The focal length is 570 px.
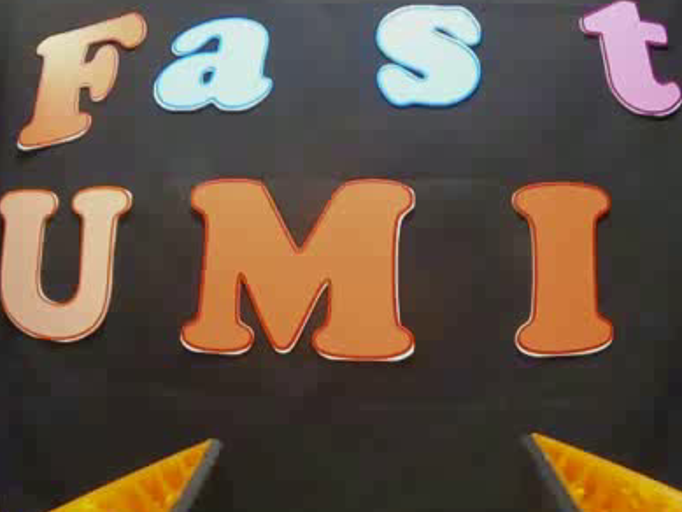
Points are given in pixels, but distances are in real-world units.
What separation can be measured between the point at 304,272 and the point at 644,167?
0.58m

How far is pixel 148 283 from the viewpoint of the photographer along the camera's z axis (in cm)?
88.6

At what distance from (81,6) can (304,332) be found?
0.93 m

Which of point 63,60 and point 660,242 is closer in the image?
point 660,242

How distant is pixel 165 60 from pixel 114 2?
0.25m

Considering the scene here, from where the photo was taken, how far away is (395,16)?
3.058ft

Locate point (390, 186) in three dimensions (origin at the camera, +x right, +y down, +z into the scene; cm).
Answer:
(7.4, -12.0, 86.3)

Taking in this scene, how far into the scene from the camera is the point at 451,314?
0.82 meters

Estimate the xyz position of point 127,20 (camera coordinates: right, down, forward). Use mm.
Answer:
(-442, -534, 1013)

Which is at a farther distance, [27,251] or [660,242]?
[27,251]

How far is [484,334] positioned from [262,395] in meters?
0.34

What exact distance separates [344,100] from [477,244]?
1.140ft

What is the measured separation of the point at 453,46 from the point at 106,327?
79.2cm

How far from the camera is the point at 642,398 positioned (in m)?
0.76

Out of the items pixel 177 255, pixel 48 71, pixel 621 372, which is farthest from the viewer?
pixel 48 71

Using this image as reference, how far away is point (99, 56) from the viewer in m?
1.00

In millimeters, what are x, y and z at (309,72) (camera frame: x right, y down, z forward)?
(-57, -358, 936)

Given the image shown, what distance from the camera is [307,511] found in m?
0.78

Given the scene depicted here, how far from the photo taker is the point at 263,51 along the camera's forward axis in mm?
953

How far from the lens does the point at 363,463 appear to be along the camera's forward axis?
784 millimetres

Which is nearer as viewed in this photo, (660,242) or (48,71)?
(660,242)

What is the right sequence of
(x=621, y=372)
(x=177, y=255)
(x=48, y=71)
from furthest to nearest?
(x=48, y=71) > (x=177, y=255) > (x=621, y=372)

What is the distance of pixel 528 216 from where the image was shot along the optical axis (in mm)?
833
